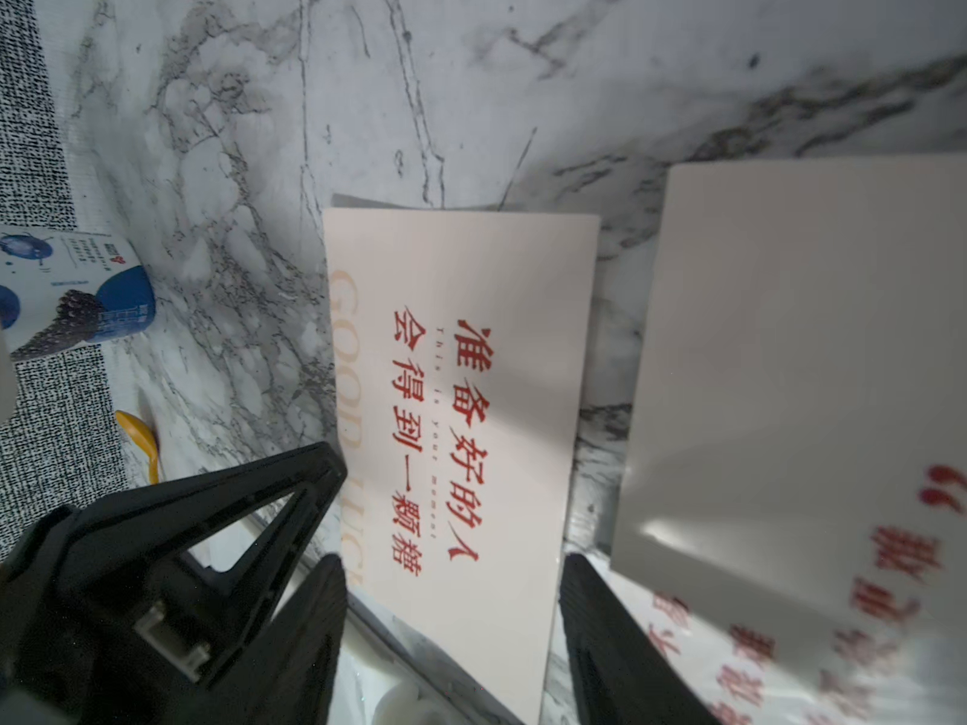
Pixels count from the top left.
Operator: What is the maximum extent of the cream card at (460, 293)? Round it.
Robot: It's 14 cm long.
